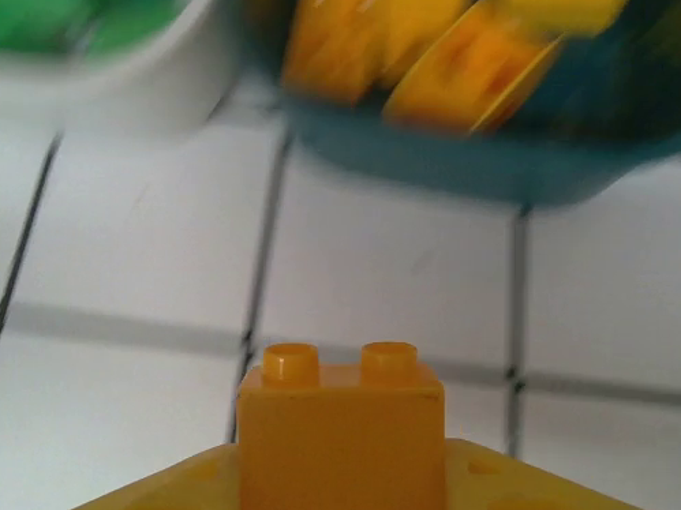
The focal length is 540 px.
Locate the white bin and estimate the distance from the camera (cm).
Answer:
[152, 81], 18.1 cm

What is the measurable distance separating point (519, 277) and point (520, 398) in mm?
46

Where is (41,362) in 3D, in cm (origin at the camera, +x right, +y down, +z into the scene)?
(-11.5, 4.1, 20.1)

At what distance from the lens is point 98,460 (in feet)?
0.622

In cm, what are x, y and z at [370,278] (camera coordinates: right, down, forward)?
(1.2, 0.9, 21.1)

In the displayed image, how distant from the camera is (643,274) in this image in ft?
0.690

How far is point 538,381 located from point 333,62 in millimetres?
145

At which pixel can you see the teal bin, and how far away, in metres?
(505, 168), 0.175 metres

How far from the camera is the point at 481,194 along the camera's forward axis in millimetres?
211

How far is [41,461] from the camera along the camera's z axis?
189 millimetres

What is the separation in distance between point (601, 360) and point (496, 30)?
0.127m

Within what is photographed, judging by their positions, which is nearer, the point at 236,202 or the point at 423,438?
the point at 423,438

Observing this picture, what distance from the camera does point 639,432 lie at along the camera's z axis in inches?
7.53

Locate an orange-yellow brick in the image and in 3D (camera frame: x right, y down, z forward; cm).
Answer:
[340,469], at (0.0, 3.1, 7.7)

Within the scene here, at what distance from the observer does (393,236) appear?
21.6 cm

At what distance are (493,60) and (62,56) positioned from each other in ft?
0.585

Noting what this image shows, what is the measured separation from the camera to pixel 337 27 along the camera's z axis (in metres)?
0.221

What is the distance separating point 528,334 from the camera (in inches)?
8.00

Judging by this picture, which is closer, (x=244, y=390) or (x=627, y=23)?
(x=244, y=390)

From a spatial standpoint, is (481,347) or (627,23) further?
(627,23)
